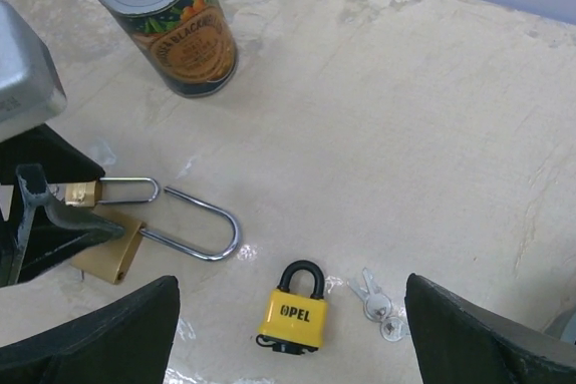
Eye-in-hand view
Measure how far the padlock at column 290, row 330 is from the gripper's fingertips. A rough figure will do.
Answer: About 14 cm straight-line.
